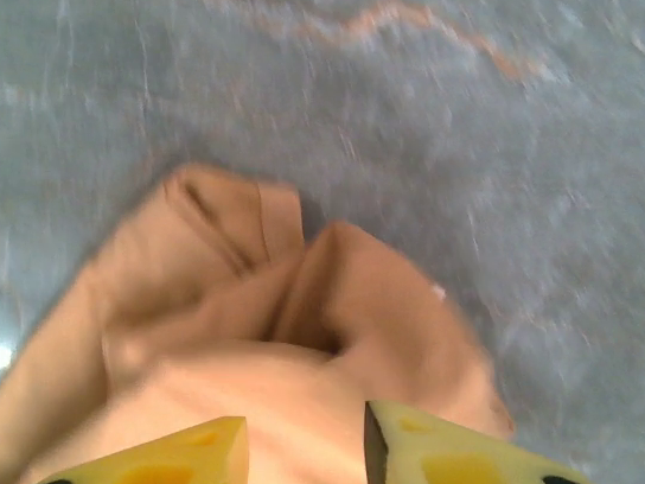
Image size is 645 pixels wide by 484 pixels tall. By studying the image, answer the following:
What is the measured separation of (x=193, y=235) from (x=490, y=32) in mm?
128

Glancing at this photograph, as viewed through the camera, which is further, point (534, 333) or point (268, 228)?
point (534, 333)

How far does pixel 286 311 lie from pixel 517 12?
0.14 m

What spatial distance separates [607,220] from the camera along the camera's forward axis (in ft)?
0.76

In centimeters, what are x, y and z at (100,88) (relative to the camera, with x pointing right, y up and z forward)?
(-6.2, 4.3, 12.8)

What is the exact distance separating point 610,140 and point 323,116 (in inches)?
5.53

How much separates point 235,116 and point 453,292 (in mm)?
122

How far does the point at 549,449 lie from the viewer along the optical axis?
0.930 ft

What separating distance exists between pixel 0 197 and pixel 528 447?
290mm

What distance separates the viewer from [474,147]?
18.7 centimetres

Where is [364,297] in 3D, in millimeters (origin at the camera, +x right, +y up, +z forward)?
(14, -19, 163)

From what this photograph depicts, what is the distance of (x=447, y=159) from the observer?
0.18 m

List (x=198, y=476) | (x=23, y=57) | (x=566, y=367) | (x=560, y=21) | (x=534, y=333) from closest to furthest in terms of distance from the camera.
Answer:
(x=198, y=476), (x=23, y=57), (x=560, y=21), (x=534, y=333), (x=566, y=367)

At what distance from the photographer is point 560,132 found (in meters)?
0.20

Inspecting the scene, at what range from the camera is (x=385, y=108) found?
166mm

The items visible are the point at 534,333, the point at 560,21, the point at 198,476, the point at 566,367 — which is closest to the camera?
the point at 198,476

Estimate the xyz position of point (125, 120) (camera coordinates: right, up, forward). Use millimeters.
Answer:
(-57, 35, 133)

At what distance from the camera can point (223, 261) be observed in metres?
0.16

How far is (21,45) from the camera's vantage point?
118 mm

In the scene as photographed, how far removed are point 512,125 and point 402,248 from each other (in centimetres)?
6.6

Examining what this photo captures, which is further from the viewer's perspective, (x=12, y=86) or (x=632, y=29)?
(x=632, y=29)

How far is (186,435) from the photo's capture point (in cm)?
7.6

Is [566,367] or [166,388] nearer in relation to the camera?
[166,388]
